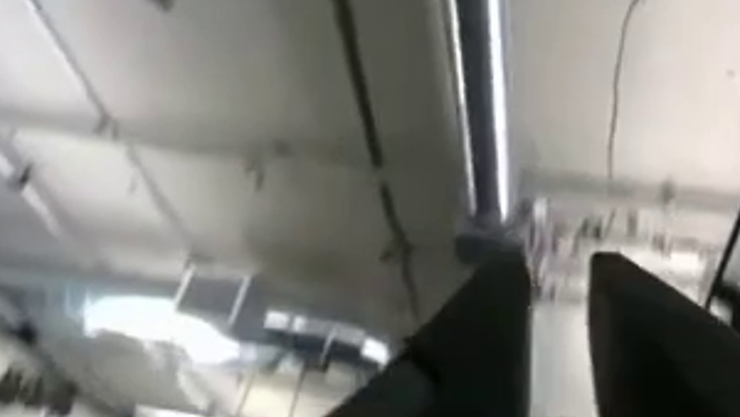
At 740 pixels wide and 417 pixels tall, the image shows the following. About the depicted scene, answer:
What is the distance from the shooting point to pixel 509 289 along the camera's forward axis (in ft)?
0.30

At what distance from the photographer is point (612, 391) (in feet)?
0.30

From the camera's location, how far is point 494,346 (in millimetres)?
76

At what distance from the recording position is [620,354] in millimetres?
85
